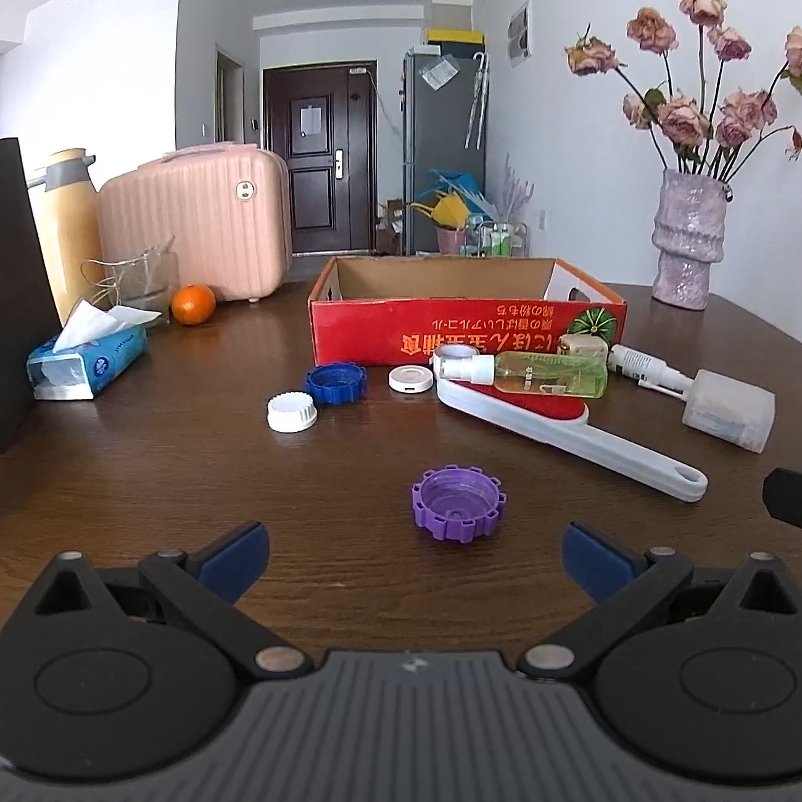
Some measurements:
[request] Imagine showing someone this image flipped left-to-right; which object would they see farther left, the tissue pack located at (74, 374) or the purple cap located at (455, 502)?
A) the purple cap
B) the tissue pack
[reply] A
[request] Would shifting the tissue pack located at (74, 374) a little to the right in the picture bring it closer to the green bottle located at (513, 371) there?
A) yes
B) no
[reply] A
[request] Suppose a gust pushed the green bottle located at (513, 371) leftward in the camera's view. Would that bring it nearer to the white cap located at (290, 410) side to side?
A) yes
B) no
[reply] A
